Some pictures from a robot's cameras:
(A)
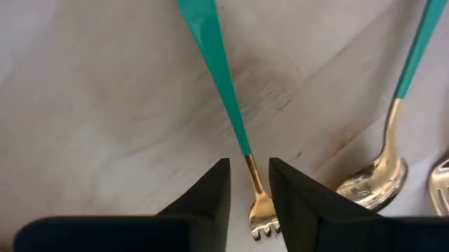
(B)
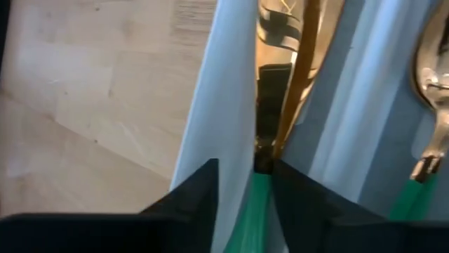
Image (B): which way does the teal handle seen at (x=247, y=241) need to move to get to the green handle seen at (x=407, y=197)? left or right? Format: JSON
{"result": "right"}
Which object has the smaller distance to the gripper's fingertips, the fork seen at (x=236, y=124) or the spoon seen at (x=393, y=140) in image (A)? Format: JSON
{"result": "fork"}
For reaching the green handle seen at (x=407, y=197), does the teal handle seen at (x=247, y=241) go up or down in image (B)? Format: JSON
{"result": "up"}
